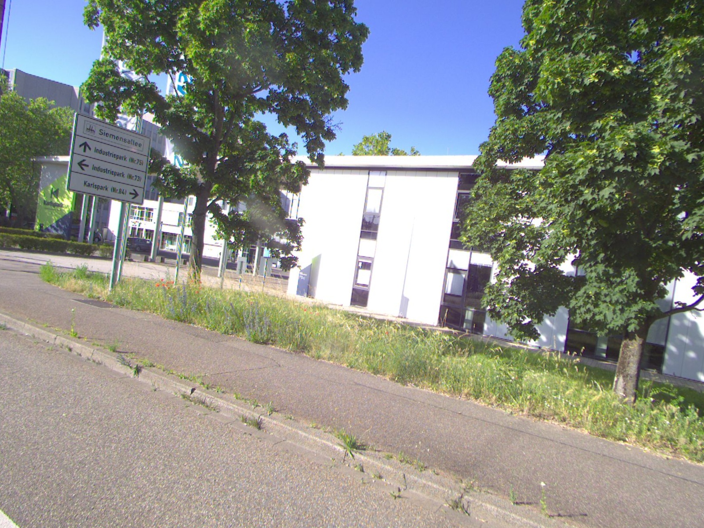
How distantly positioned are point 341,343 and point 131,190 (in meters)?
7.57

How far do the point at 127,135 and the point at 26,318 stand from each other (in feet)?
19.4

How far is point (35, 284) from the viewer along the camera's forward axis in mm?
12321

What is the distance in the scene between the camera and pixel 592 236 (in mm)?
6153

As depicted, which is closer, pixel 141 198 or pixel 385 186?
pixel 141 198

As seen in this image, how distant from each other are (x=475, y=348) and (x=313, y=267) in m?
12.9

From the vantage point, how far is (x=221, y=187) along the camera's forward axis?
15.6 m

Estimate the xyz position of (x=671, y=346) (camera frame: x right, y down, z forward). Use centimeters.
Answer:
(1257, 315, 1667)

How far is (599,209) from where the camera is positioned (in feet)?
19.9

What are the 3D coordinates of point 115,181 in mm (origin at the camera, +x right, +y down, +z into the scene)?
(-6043, -2040, 11334)

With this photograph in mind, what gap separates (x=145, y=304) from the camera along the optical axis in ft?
32.7

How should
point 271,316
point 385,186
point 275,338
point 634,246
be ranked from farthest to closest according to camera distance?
point 385,186 > point 271,316 > point 275,338 > point 634,246

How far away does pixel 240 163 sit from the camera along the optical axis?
44.4 feet

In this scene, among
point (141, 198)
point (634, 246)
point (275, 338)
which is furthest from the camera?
point (141, 198)

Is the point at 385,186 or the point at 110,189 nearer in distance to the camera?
the point at 110,189

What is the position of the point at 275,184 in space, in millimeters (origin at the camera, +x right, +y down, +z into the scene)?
(-2491, -2484, 14289)

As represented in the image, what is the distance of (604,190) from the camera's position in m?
5.25

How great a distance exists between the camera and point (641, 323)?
283 inches

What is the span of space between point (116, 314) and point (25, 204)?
178 ft

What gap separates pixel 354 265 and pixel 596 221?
1937cm

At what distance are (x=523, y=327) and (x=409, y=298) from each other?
13374mm

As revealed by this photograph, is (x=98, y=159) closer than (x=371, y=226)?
Yes

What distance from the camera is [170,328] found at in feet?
26.9
